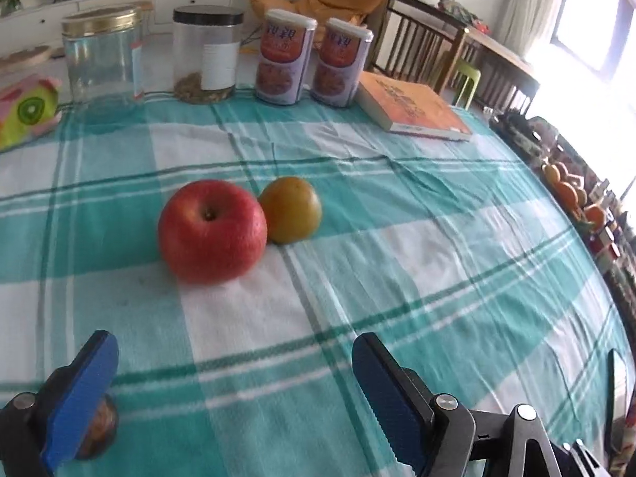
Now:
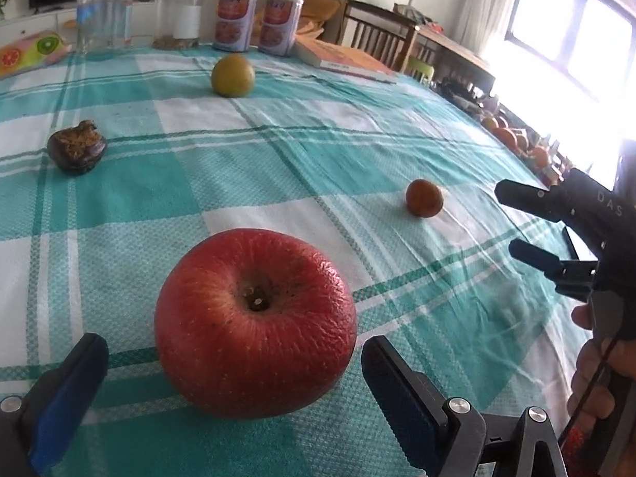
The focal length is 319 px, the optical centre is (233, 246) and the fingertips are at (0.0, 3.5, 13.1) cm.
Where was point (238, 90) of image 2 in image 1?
[296, 240]
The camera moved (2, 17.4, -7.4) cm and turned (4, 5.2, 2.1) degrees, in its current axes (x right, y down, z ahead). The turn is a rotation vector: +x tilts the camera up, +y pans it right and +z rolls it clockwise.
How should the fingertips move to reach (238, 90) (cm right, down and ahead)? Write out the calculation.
Same point in image 1: (296, 240)
Lens distortion: too large to triangulate
Estimated depth ≈ 31.0 cm
Right of the camera ≈ 0.6 cm
Down from the camera ≈ -16.6 cm
From the fingertips = (right, down, depth) − fingertips = (0.6, -16.6, 31.0) − (0.0, 3.5, 13.1) = (0.6, -20.1, 17.9) cm
Between the fingers? no
